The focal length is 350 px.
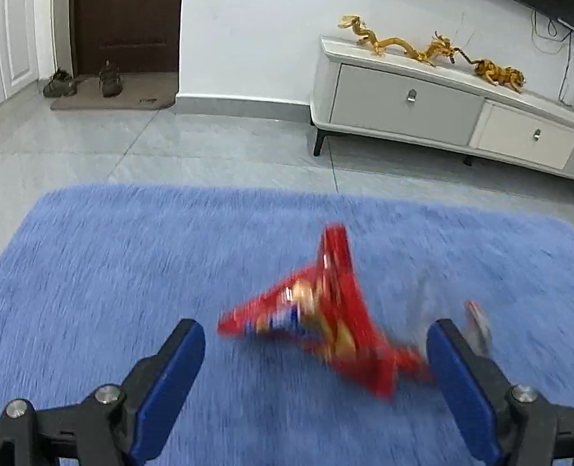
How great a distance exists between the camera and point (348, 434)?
15.5 cm

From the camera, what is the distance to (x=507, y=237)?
0.933 ft

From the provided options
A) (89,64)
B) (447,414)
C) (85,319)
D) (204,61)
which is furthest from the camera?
(89,64)

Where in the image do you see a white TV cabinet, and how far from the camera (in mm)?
(464,118), 1176 mm

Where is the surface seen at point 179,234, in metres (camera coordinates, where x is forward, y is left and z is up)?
(0.250, 0.080, -0.001)

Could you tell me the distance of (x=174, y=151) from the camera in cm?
125.4

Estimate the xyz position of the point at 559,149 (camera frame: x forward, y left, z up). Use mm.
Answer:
(1221, -1258, 390)

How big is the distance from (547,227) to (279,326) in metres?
0.325

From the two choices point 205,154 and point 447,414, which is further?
point 205,154

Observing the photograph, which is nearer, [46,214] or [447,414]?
[447,414]

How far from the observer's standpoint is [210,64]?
4.443 ft

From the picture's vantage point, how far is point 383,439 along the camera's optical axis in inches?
6.02

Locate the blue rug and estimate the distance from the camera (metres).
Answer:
[95, 254], 0.226 metres

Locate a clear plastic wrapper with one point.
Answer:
[430, 301]

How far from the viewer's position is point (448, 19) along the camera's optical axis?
1149 mm

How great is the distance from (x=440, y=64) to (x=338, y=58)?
0.480 m

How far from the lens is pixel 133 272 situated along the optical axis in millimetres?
219

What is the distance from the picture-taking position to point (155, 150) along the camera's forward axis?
49.41 inches

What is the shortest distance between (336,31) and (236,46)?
1.377ft

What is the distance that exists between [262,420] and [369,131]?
121.7cm

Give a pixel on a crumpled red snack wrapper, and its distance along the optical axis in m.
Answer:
[327,318], 0.152 m
